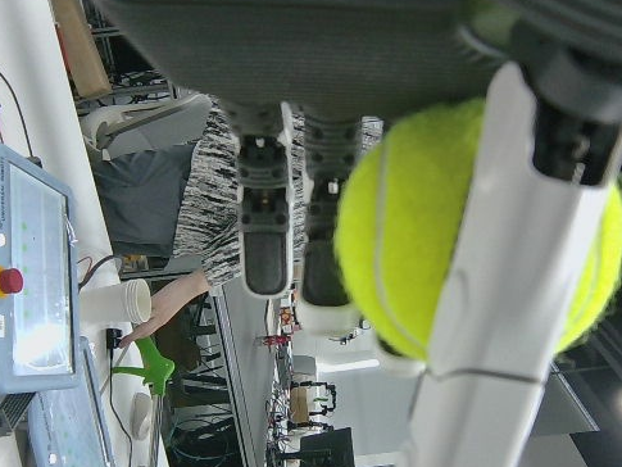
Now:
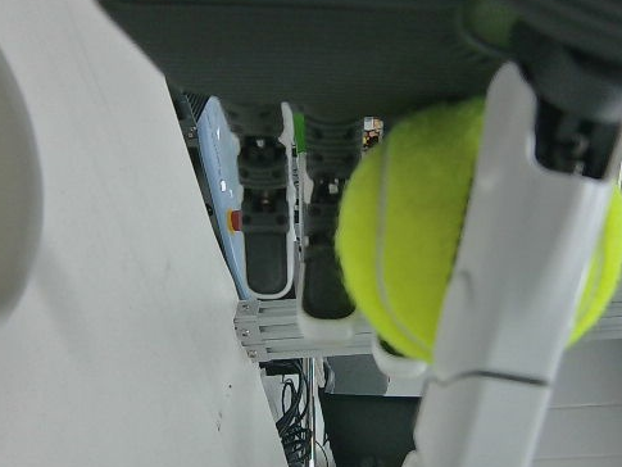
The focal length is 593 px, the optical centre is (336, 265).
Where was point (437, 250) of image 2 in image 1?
moved
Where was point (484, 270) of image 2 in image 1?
moved
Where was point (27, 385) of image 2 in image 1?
out of view
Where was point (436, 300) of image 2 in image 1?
moved
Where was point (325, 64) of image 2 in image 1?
on the gripper
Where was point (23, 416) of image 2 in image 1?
out of view
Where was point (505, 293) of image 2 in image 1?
moved
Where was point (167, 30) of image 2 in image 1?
on the gripper
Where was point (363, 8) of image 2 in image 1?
on the gripper
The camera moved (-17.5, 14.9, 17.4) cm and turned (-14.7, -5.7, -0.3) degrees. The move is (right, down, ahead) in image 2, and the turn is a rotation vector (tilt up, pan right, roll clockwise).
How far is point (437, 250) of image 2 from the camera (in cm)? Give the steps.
Same point in image 1: it moved, so can't triangulate
Estimated depth ≈ 10.0 cm
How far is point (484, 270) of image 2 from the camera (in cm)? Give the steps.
Same point in image 1: it moved, so can't triangulate
Estimated depth ≈ 8.1 cm
